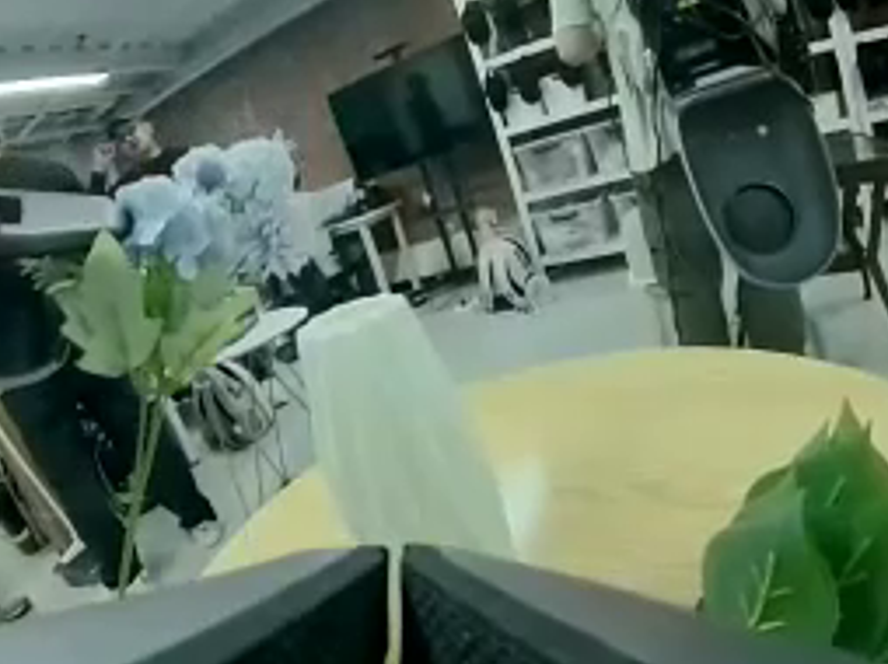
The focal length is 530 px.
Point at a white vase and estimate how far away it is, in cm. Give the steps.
Location: (393, 431)
Edges: (320, 474), (465, 413)
Span in pixels = √((465 - 320)² + (474 - 413)²) = 157 px
Physical span ≈ 6.4 cm
Distance from the camera = focal length · physical span / span in pixels = 530 · 6.4 / 157 = 21.6 cm
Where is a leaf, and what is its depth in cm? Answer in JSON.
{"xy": [767, 581], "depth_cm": 15.1}
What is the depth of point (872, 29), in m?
2.009
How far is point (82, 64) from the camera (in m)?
3.740
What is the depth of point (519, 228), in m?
3.609
